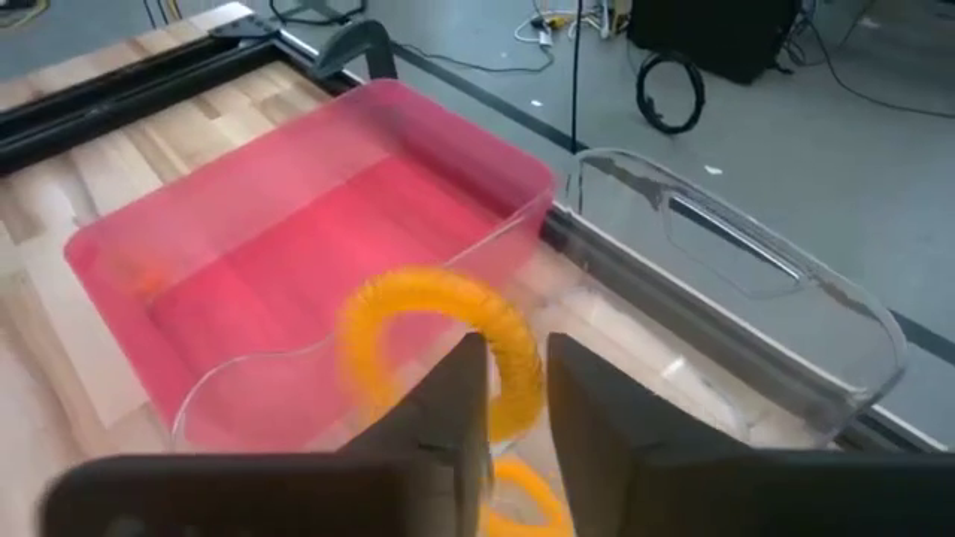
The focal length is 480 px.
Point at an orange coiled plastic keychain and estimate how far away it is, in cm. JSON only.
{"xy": [420, 288], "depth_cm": 11.5}
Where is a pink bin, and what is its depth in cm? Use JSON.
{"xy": [376, 187], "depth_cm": 40.3}
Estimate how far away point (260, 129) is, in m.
0.459
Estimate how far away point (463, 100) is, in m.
1.981
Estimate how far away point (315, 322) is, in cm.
32.3
